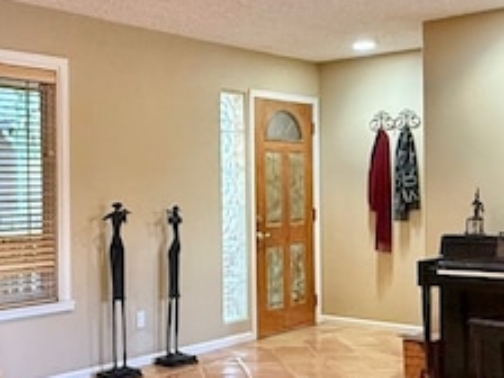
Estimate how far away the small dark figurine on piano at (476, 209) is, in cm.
494.5
